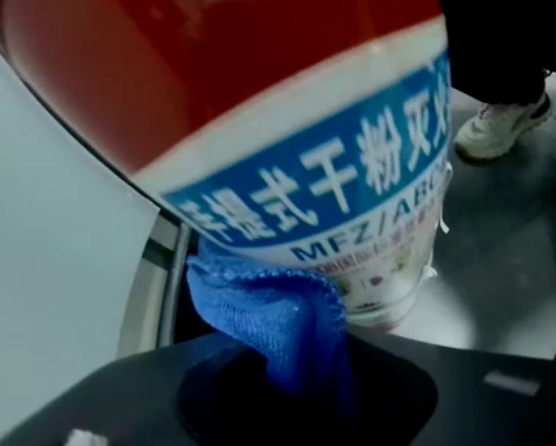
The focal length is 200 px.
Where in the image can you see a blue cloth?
(270, 317)

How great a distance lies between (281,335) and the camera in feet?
0.225

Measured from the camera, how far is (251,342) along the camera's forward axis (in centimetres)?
7.0

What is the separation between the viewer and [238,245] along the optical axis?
0.078 m

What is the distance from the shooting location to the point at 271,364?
7.0 centimetres
